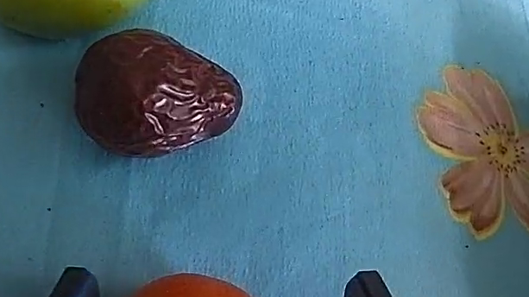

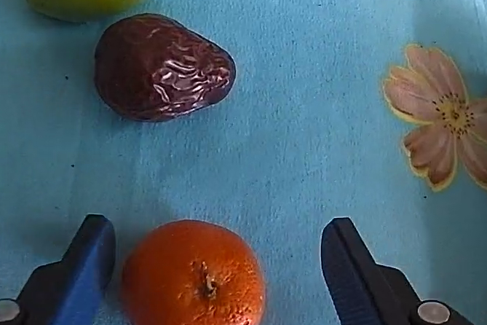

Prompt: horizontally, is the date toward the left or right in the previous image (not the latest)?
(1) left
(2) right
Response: 1

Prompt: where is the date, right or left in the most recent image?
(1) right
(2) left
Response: 2

